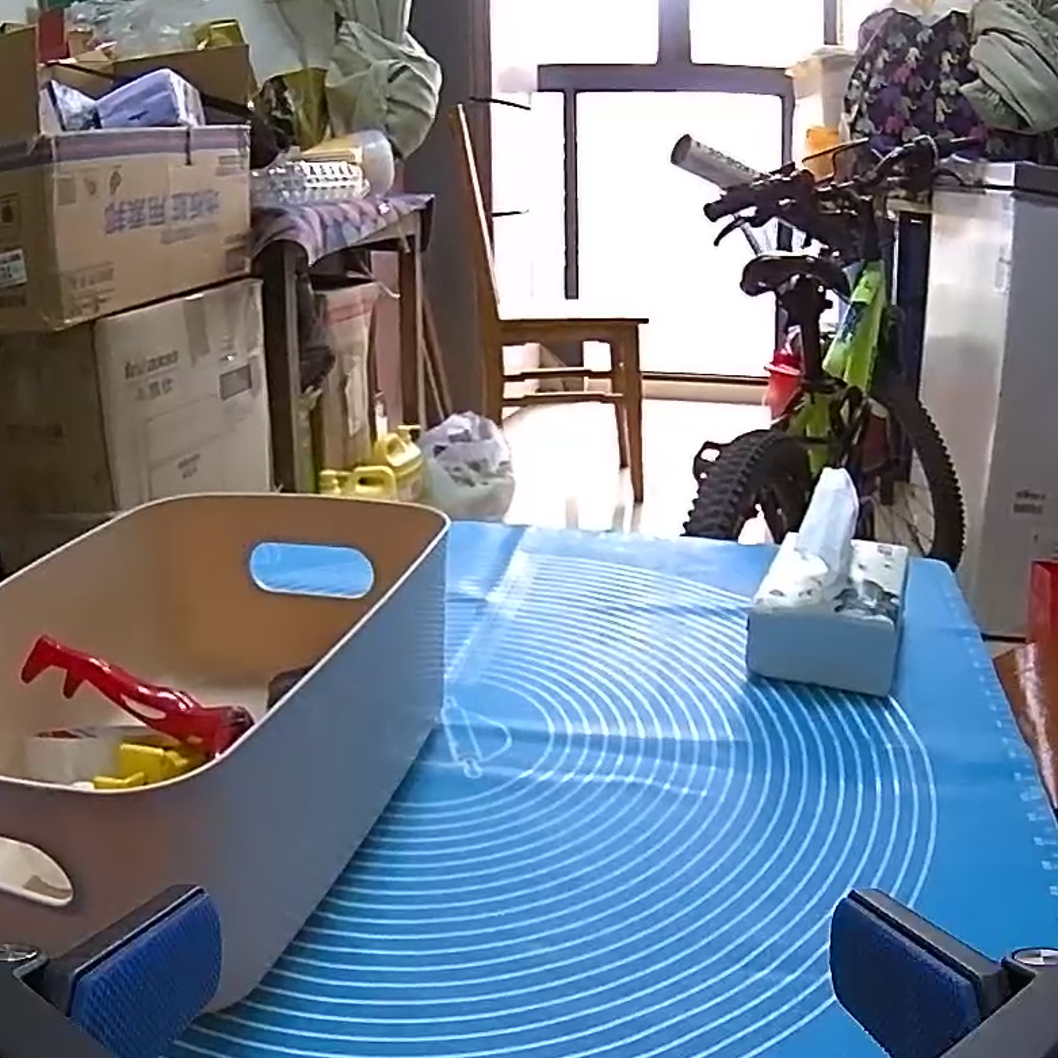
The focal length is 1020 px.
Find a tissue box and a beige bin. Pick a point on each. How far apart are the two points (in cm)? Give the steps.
Tissue box: at (843, 641), depth ~ 58.9 cm
Beige bin: at (157, 592), depth ~ 58.9 cm
Gap across the image ~ 41.5 cm
Depth gap = 58.9 - 58.9 = 0.0 cm
Distance = sqrt(gap across the image**2 + depth gap**2) = sqrt(41.5**2 + 0.0**2) = 41.5 cm
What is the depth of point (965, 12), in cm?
174.1
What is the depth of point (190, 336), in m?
1.291
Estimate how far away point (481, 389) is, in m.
2.329
